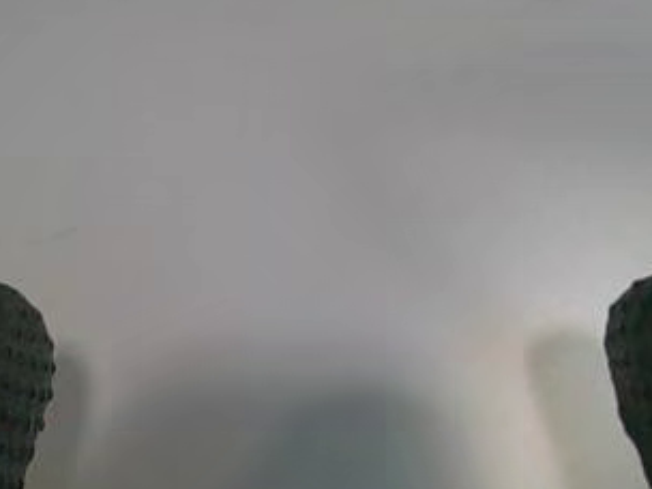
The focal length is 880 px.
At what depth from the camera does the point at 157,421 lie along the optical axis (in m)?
0.116

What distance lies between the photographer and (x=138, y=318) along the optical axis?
12.9 centimetres

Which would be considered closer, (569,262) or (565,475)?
(565,475)

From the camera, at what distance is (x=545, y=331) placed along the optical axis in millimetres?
127

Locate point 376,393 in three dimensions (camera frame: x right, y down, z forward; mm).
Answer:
(7, 20, 120)

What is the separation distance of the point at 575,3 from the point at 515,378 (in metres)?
0.100

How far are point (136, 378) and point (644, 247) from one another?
8.0cm

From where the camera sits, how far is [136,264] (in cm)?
13.7

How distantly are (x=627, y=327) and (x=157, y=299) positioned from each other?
6.7 centimetres

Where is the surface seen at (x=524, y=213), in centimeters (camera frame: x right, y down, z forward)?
(3.2, -0.5, 14.4)

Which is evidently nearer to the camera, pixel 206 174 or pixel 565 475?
pixel 565 475

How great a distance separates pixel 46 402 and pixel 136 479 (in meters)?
0.017

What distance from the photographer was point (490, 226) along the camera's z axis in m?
0.142

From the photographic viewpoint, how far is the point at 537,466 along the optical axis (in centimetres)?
11.3

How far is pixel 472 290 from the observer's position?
132 millimetres

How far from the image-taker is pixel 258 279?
0.134 meters

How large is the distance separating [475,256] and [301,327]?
3.0cm

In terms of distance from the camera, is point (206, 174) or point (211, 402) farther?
point (206, 174)

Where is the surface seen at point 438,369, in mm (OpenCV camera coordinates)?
(15, 18, 123)

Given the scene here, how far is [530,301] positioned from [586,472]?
28mm

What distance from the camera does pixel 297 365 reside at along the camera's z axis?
0.123 metres
